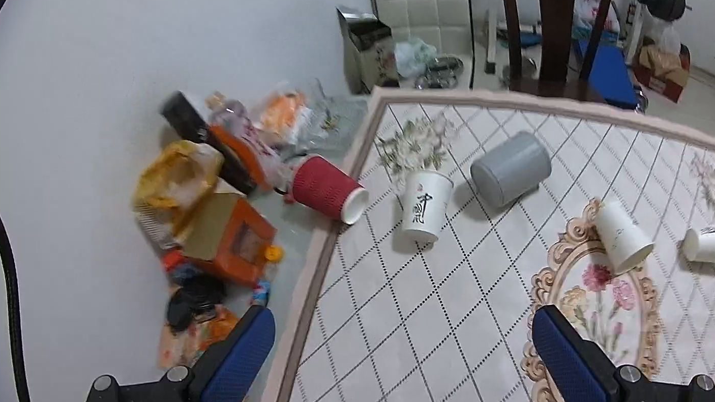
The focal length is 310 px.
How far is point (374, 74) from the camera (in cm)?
101.1
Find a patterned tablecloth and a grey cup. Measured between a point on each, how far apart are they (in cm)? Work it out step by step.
Patterned tablecloth: at (410, 359), depth ~ 37.7 cm
Grey cup: at (510, 169), depth ~ 41.1 cm
Offset across the image ~ 28.7 cm
Depth offset = 41.1 - 37.7 = 3.4 cm
Total distance = sqrt(offset across the image**2 + depth offset**2) = sqrt(28.7**2 + 3.4**2) = 28.9 cm
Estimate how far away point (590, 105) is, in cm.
53.4
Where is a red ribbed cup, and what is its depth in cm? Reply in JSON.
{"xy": [325, 189], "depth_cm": 45.9}
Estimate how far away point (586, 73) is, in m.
1.020
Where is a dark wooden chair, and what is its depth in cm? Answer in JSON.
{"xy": [555, 23], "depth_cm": 87.9}
